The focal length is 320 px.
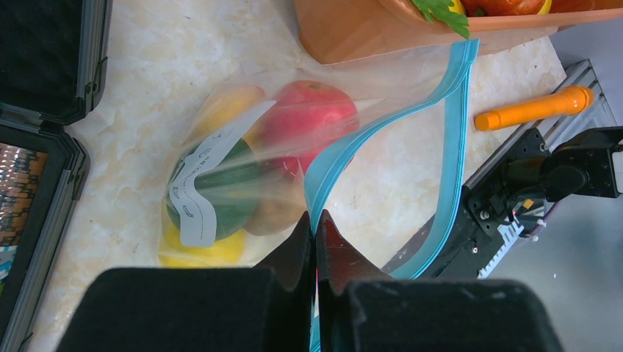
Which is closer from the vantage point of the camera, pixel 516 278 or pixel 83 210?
pixel 83 210

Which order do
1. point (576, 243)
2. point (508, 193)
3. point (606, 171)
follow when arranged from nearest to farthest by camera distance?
point (606, 171) → point (508, 193) → point (576, 243)

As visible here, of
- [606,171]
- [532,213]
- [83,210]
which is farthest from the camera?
[532,213]

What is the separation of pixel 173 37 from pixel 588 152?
1.544 feet

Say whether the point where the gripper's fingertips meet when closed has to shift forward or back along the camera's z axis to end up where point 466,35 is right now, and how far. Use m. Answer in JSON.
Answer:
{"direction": "forward", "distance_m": 0.076}

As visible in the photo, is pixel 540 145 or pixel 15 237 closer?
pixel 15 237

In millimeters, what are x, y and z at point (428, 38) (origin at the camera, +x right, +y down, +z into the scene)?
(88, -108, 247)

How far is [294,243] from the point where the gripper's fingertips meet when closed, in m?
0.049

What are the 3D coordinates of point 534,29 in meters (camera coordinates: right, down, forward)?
(0.215, -0.145, 0.309)

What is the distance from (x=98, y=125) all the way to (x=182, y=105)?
7.6cm

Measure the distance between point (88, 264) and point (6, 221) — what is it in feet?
0.275

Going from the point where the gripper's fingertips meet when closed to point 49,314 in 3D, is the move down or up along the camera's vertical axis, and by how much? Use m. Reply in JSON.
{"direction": "down", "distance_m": 0.100}

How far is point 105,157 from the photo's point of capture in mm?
290

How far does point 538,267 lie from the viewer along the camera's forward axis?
0.514 m

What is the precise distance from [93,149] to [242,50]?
0.176 meters

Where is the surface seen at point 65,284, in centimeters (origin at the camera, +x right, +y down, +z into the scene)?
(-22.0, 9.5, 27.5)

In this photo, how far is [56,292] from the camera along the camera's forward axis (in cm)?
27.3

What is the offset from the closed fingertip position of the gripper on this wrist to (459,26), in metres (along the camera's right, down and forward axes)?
(0.102, -0.127, 0.075)

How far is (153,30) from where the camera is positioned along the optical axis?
310mm

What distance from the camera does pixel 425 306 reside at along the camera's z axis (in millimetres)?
31

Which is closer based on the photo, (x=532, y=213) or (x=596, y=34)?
(x=532, y=213)

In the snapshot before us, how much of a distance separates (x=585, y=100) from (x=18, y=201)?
0.727 m

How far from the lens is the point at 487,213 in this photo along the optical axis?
45.8 cm

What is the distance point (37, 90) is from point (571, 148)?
0.531 metres

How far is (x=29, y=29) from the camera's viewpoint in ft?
0.705

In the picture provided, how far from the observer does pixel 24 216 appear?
8.85 inches

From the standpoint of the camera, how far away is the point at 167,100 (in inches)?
12.30
